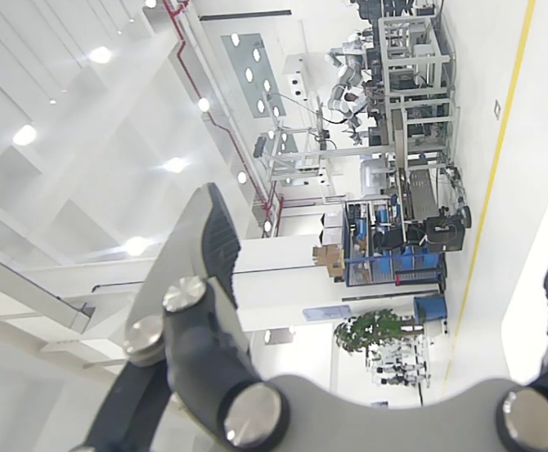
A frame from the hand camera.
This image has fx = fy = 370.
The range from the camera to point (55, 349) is 486 cm.
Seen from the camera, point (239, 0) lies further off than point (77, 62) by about 291 cm.
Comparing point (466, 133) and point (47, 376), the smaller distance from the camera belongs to point (466, 133).
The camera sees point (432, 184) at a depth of 423 cm.
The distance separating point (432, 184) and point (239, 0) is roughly 459 cm.
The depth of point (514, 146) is 203 cm.
